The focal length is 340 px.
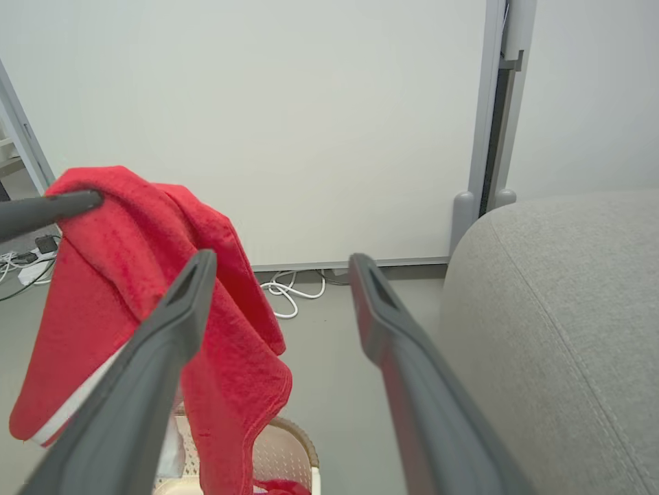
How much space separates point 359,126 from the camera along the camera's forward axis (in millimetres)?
661

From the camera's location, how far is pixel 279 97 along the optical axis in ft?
2.073

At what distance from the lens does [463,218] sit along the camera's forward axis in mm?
759

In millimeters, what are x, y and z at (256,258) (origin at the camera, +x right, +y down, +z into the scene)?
(-188, 29, 836)

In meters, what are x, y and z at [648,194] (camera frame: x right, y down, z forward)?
(0.373, -0.062, 0.422)

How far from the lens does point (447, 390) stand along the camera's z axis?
0.217ft

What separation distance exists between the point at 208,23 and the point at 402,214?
0.537 metres

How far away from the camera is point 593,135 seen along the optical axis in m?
0.659

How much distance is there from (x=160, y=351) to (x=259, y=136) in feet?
2.176

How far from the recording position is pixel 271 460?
43.9 cm

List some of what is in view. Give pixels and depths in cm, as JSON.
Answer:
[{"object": "seat", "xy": [604, 295], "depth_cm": 28.7}, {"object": "clothing", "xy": [143, 227], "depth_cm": 17.6}]

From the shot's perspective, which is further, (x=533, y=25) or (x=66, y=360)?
(x=533, y=25)

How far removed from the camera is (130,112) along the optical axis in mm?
643

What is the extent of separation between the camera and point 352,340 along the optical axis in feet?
2.357

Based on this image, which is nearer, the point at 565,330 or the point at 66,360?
the point at 66,360

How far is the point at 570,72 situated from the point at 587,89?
0.151ft

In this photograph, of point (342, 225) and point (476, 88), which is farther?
point (342, 225)

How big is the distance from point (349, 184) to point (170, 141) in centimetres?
39.6
